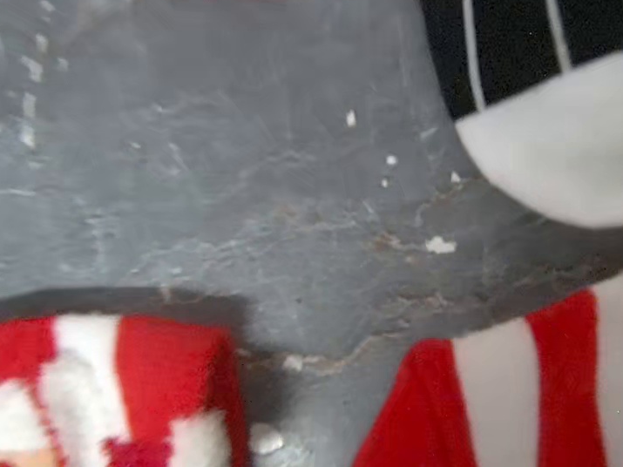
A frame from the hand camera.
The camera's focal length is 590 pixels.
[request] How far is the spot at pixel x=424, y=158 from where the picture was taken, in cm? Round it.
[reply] 12cm
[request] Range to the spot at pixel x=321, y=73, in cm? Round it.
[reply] 13cm
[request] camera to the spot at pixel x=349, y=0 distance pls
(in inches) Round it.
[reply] 5in
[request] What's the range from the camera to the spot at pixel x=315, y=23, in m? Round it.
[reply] 0.13m
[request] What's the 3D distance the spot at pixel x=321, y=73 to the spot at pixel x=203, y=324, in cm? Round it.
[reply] 6cm
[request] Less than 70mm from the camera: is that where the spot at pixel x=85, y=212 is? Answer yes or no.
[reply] no
